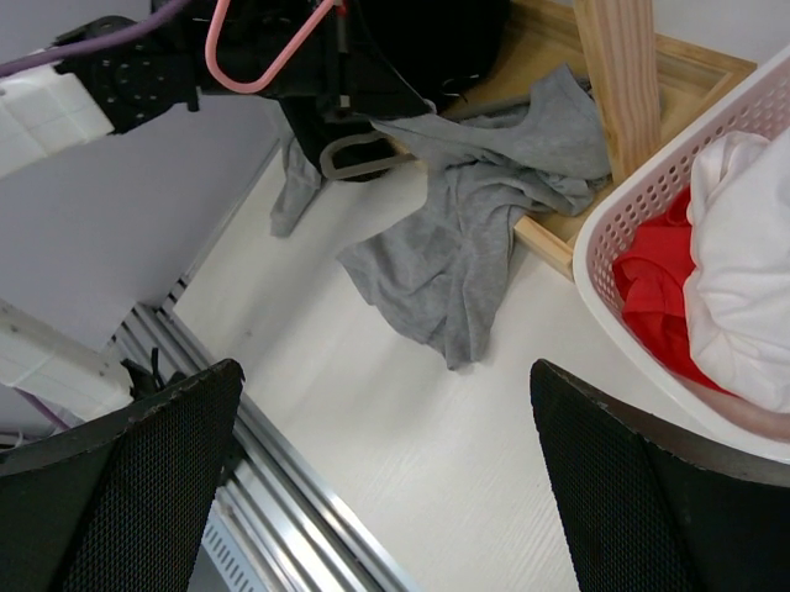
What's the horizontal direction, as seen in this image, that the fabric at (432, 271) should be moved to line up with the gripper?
Left.
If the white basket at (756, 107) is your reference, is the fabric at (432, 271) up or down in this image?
Down.
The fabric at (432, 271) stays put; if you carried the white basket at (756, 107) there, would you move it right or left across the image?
Left.
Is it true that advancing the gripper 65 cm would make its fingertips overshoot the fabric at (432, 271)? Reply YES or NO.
YES.
